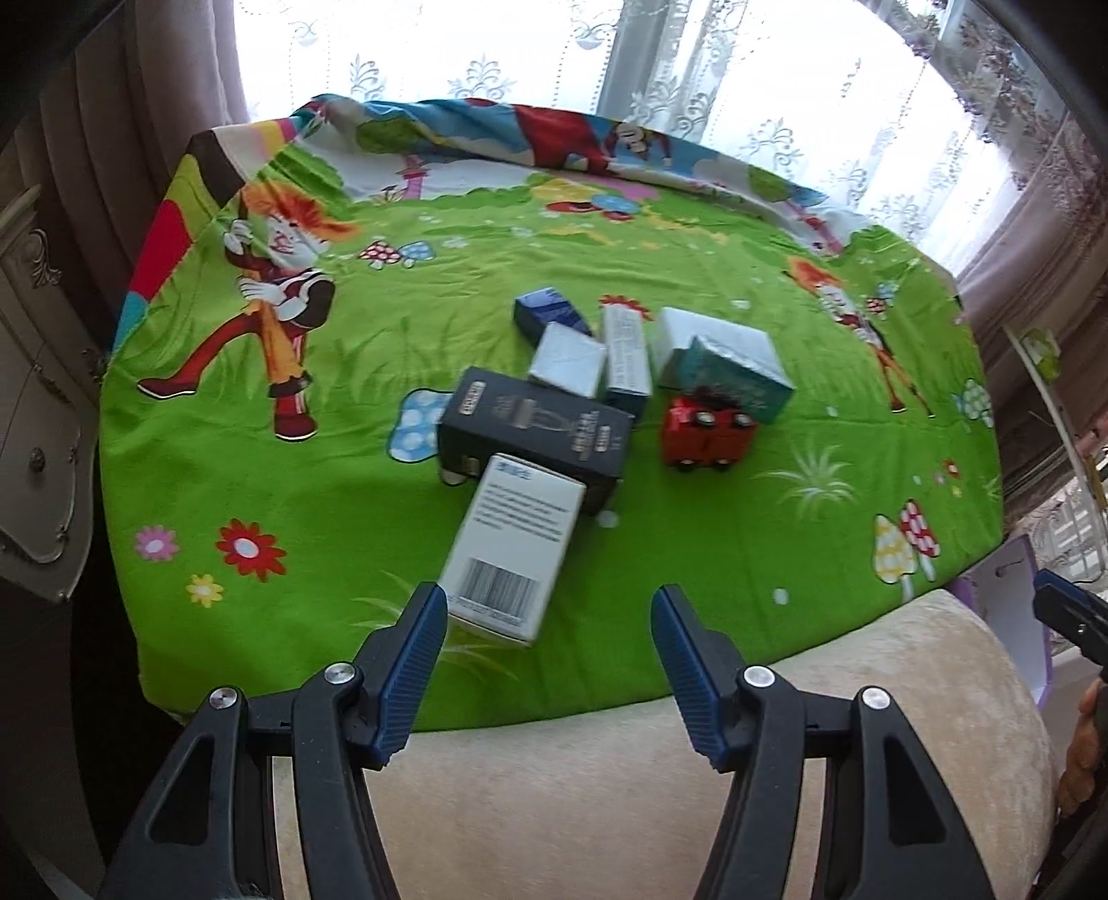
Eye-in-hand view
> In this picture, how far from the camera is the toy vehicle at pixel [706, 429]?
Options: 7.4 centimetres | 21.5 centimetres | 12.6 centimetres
21.5 centimetres
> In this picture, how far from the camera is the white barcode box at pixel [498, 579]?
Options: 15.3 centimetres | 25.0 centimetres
15.3 centimetres
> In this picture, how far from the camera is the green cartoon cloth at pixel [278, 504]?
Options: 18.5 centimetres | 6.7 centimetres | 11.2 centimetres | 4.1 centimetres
18.5 centimetres
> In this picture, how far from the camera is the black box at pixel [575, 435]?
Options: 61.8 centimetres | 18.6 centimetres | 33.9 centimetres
18.6 centimetres
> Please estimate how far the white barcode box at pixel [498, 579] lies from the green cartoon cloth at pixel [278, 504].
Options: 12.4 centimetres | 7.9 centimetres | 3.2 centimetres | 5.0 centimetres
12.4 centimetres
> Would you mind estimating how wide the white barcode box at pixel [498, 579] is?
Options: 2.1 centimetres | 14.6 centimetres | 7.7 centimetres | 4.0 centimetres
4.0 centimetres
